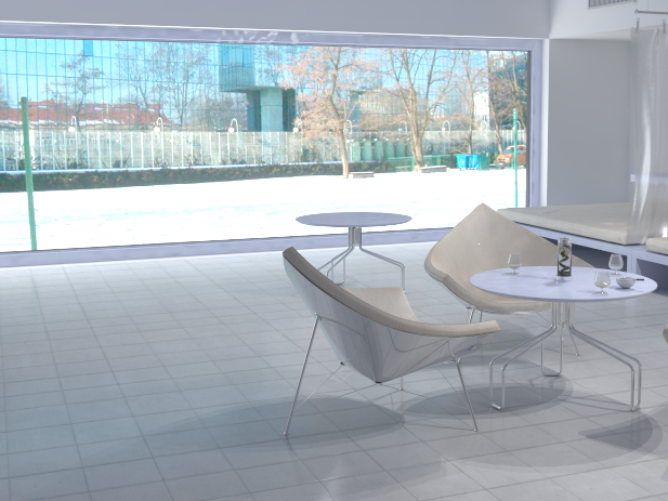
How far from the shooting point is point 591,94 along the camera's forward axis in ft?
31.7

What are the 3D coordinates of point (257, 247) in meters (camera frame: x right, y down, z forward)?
(-0.70, -0.03, 8.88)

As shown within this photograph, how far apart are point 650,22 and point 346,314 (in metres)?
5.44

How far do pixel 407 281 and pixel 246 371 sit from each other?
262 cm

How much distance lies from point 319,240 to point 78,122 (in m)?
2.80

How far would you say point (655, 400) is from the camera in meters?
4.22

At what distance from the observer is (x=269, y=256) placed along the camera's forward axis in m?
8.57

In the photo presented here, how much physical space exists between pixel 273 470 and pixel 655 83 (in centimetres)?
438

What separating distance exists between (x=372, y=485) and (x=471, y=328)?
723 mm

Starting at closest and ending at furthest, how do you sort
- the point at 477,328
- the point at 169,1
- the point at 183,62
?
1. the point at 477,328
2. the point at 169,1
3. the point at 183,62

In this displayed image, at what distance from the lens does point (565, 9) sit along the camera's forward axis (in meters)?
9.11

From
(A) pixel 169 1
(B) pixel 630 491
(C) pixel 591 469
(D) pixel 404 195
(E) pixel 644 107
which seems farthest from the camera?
(D) pixel 404 195

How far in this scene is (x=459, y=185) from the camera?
11290mm

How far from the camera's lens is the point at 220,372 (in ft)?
15.9

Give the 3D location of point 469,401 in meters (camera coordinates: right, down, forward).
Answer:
(0.55, 0.62, 3.89)

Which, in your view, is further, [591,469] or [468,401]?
[468,401]

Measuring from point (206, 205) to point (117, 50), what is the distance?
5.97 feet

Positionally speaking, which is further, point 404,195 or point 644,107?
point 404,195

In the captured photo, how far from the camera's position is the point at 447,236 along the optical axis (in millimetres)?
5353

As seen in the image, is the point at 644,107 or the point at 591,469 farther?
the point at 644,107

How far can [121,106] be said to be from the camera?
991 centimetres

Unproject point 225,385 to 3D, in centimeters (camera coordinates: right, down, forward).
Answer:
(-51, 64, 461)

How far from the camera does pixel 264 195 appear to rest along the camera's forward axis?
10.5 metres
